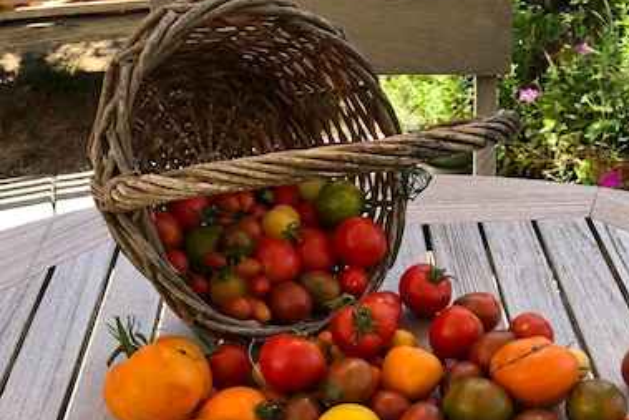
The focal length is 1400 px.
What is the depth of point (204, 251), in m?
1.060
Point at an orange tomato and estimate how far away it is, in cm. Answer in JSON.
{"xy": [535, 371], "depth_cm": 99.4}
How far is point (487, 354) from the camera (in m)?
1.032
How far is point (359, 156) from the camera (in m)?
0.942
